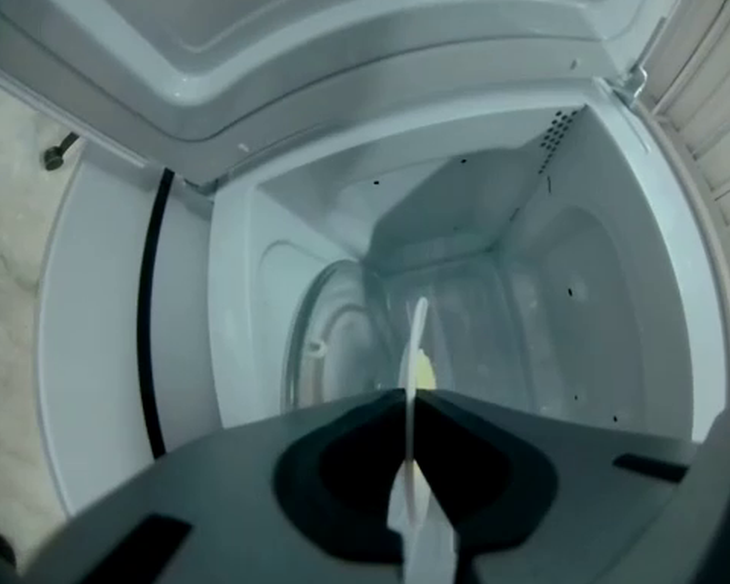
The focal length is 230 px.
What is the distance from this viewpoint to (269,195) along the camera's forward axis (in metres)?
0.116

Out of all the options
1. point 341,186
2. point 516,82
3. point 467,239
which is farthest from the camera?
point 467,239

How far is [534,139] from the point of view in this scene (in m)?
0.083

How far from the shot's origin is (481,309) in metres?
0.272

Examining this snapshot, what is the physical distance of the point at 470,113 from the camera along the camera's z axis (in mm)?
74

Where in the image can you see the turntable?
(306, 326)

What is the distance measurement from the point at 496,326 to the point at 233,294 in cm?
27.9

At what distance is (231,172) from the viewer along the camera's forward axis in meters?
0.100

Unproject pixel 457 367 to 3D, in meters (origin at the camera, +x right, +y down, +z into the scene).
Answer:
(0.116, 0.099, 0.273)

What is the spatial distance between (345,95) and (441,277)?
25.6 cm

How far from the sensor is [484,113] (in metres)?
0.072

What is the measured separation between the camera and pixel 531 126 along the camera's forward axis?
0.075 metres

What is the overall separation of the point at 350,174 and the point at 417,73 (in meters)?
0.060

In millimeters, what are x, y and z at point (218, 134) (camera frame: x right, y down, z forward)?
(-62, -62, 76)

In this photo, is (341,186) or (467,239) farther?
(467,239)

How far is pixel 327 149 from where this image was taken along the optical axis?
0.305ft

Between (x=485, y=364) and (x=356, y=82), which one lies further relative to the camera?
(x=485, y=364)

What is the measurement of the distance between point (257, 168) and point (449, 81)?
0.092m
